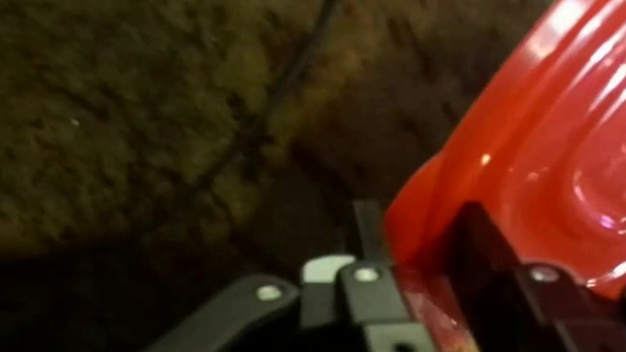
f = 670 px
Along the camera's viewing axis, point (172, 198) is 30 cm out.
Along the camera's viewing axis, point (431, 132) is 32 cm out.
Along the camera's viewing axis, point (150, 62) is 29 cm out.
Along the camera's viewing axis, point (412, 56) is 31 cm out.
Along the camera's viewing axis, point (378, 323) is 11 cm out.
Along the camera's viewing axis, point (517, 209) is 18 cm out.
